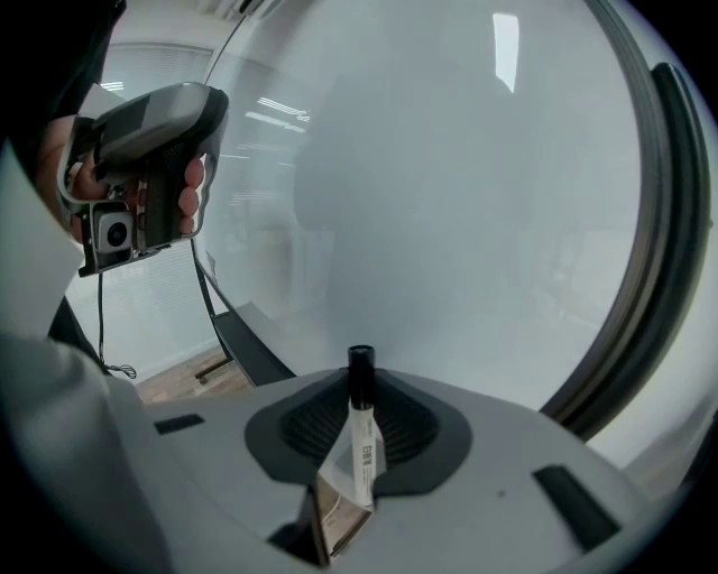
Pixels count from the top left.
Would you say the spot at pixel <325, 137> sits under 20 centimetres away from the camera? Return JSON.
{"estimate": true}
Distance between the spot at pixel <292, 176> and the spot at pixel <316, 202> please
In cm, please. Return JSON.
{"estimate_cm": 4.4}
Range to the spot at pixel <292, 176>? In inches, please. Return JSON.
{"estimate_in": 5.2}
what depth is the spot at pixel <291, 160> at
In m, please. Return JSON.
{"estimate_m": 0.130}
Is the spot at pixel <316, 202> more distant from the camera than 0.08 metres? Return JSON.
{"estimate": true}
